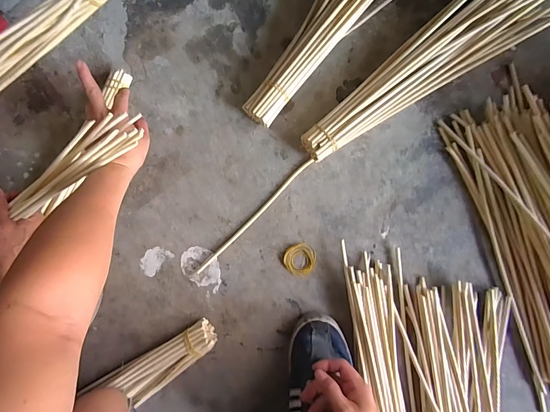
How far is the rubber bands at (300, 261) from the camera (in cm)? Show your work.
Opposite edges: (281, 259), (316, 259)
Physical size ≈ 6.1 cm
Apparent size = 316 − 281 = 35 px
Focal length ≈ 340 px
Depth = focal length × physical size ÷ apparent size = 340 × 6.1 ÷ 35 = 59.3 cm
